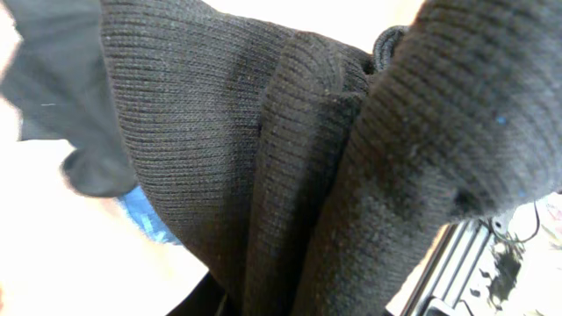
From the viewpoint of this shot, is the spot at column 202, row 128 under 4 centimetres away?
no
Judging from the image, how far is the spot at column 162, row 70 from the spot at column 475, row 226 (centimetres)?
48.9 centimetres
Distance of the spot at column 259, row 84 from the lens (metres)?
0.068 metres
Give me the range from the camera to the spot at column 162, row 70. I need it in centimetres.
6.3 centimetres
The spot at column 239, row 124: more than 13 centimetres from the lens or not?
no
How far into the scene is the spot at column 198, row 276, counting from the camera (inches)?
13.6 inches
